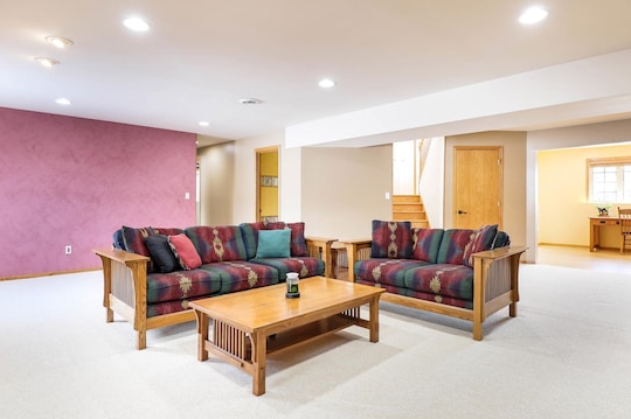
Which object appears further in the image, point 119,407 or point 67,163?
point 67,163

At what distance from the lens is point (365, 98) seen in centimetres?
460

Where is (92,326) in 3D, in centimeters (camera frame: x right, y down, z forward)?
(-195, 102, 337)

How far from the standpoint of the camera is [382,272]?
375 cm

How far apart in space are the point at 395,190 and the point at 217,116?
5.08m

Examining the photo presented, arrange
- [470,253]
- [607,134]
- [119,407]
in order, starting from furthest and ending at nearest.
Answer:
[607,134]
[470,253]
[119,407]

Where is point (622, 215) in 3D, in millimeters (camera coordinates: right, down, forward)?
(6630, 125, 8321)

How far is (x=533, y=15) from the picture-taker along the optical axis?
8.41 ft

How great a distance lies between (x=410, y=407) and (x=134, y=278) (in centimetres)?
213

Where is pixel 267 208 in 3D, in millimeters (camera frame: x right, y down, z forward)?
(-959, -25, 7605)

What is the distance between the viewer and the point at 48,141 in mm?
5532

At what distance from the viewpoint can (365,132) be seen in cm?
511

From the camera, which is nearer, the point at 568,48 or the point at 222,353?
the point at 222,353

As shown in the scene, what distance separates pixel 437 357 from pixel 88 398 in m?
2.21

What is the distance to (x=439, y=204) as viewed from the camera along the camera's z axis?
7.52 metres

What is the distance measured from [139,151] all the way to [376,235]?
4.34 meters

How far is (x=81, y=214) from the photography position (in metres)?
5.81

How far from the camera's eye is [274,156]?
8111mm

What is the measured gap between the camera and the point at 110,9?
2.49m

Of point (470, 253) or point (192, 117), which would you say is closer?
point (470, 253)

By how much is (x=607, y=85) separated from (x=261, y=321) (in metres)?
3.39

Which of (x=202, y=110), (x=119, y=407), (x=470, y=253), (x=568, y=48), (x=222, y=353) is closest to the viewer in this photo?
(x=119, y=407)

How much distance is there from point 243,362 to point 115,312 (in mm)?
1795
